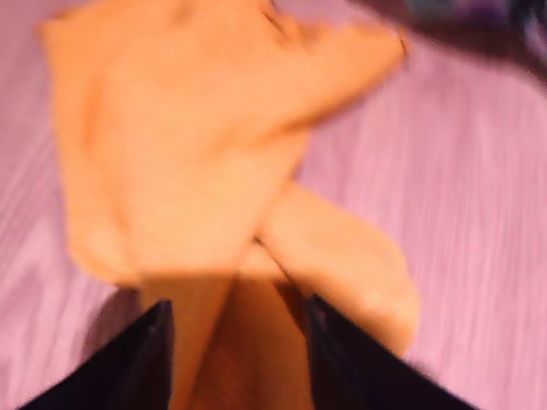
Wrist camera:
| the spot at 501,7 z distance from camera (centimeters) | 20 |
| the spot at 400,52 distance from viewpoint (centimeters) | 20 |
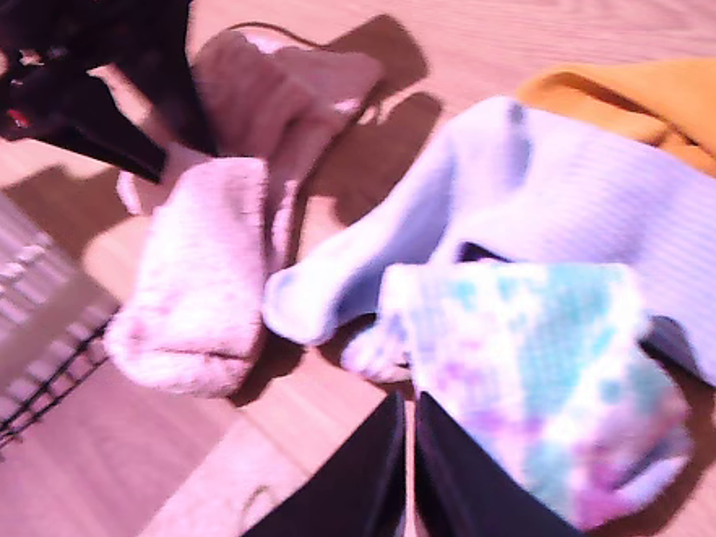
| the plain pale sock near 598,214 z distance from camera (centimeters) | 27 |
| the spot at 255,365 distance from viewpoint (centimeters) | 33 |
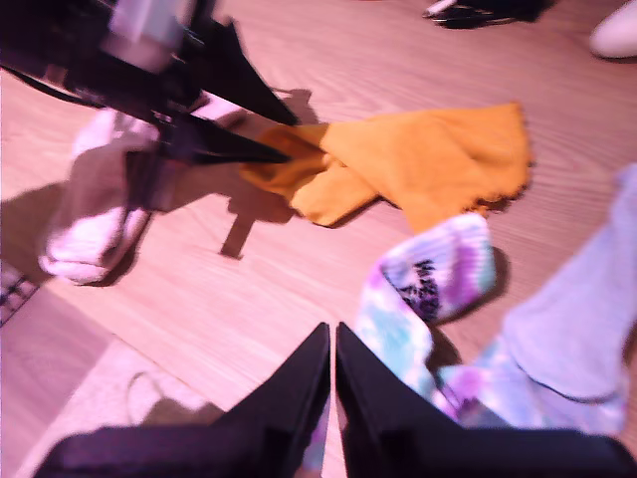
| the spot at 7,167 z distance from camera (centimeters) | 45 |
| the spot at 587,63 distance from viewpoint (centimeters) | 40 |
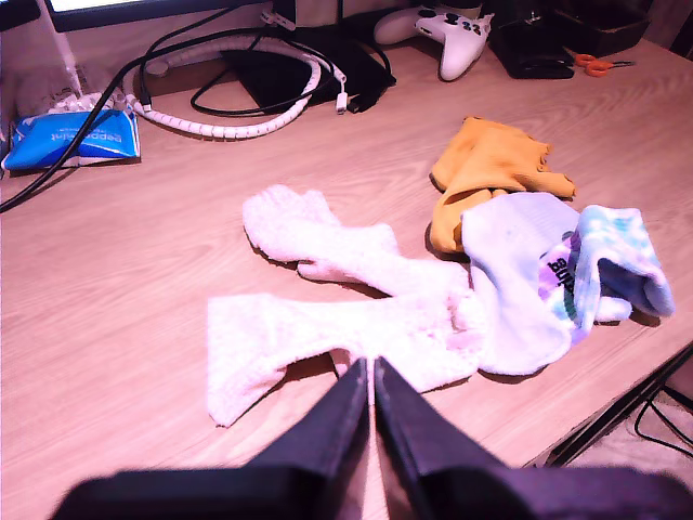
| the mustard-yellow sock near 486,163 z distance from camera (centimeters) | 47 |
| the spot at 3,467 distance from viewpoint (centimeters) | 29 |
